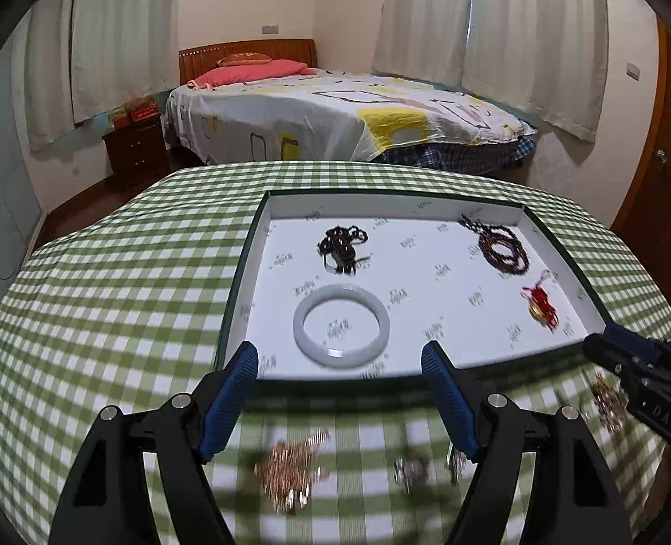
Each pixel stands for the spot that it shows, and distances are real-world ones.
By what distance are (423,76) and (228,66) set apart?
145.2cm

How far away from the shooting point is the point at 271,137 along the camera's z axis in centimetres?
69.0

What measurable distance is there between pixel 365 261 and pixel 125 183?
2.091m

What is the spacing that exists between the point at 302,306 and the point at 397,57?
2.157 metres

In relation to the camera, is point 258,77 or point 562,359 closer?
point 562,359

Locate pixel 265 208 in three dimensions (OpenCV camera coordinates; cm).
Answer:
(-7.3, -6.7, 27.3)

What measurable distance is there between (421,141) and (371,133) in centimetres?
17.7

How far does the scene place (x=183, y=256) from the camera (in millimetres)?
255

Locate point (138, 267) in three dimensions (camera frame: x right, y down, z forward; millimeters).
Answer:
(-213, -6, 241)

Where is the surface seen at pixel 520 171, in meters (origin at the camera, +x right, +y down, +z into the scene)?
(1.193, -0.656, 1.384)

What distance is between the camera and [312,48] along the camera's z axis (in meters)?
2.102

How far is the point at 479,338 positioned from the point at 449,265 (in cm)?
8.6

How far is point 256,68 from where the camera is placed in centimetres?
154.7

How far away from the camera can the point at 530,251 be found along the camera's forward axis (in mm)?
276

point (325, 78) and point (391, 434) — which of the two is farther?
point (325, 78)

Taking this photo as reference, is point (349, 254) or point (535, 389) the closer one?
point (535, 389)

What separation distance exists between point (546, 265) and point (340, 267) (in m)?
0.250

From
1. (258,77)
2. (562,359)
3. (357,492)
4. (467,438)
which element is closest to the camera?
(467,438)

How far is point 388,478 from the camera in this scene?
12.1cm

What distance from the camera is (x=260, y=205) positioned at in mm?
263

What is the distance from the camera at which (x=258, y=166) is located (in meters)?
0.468

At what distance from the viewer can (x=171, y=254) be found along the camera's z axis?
25.6 centimetres

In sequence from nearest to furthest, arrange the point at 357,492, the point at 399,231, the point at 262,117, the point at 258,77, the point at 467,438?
the point at 467,438, the point at 357,492, the point at 399,231, the point at 262,117, the point at 258,77
